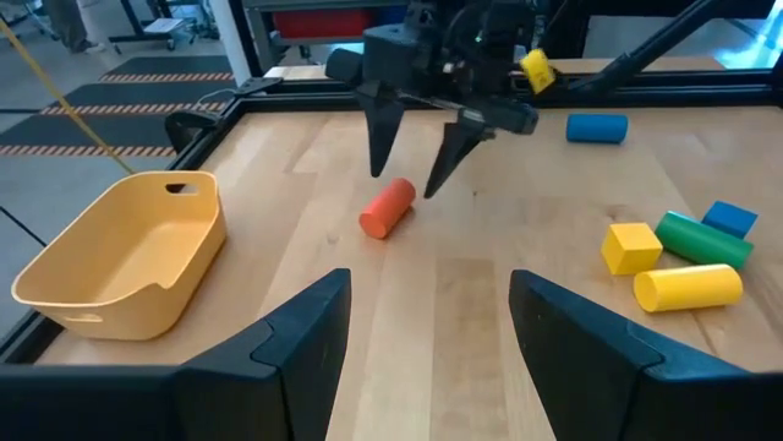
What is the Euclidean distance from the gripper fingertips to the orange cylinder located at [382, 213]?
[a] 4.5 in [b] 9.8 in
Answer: b
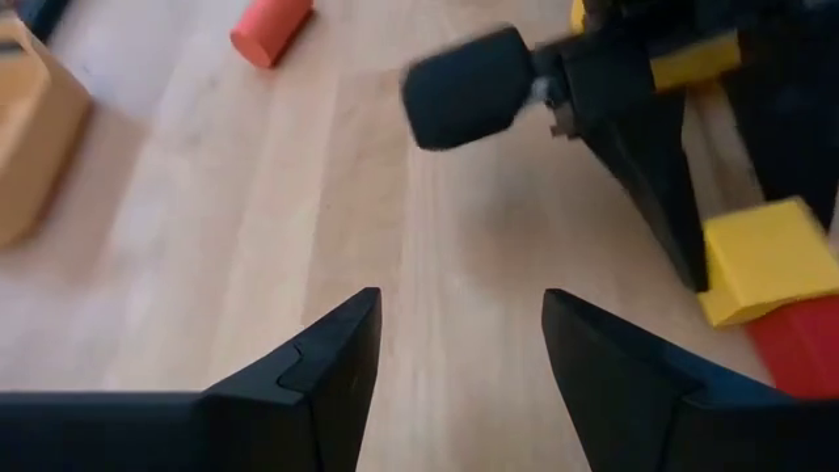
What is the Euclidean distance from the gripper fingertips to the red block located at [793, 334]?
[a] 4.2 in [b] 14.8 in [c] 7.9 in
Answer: a
